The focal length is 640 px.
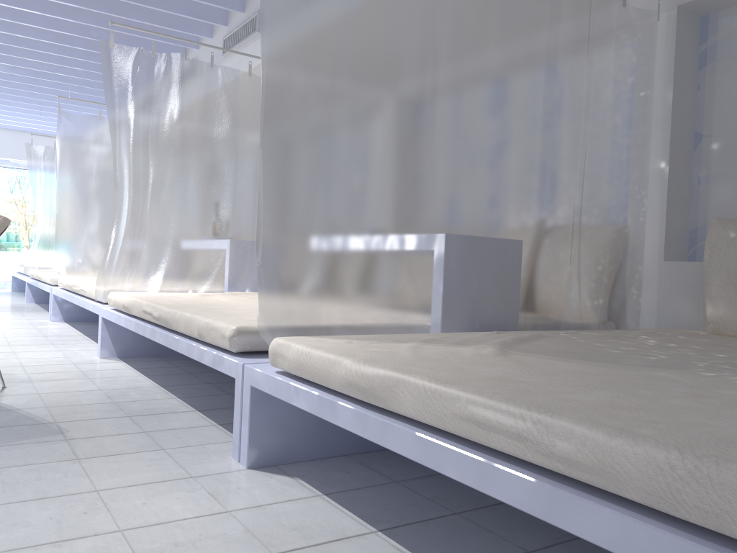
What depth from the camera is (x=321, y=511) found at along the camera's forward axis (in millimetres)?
1577

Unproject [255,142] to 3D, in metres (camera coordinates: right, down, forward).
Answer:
(-0.76, -0.91, 4.31)

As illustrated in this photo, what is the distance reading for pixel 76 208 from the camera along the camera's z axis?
571 centimetres

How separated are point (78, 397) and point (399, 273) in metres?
1.51

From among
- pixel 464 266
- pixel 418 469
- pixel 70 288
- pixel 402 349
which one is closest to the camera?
pixel 402 349

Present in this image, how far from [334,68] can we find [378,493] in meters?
1.31

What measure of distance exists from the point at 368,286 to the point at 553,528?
95cm

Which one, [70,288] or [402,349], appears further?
[70,288]

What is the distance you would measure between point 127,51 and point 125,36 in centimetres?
212

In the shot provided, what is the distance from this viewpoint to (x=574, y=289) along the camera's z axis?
8.93 feet

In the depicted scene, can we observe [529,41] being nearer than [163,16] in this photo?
Yes

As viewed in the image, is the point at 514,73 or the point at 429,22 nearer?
the point at 429,22

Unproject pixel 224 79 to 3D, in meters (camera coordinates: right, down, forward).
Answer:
(-0.93, -1.27, 4.12)

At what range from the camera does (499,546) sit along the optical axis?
142 centimetres

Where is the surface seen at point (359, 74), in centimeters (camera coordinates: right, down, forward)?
(-3, -67, 211)

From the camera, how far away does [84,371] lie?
331 centimetres

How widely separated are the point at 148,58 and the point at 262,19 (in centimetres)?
231

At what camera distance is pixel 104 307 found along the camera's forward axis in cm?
375

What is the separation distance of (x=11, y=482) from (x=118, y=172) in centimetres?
253

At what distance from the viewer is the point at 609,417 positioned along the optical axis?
37.9 inches

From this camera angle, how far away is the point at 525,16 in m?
2.51

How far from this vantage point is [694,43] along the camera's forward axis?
3.04 metres

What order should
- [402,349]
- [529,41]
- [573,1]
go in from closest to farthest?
[402,349]
[529,41]
[573,1]
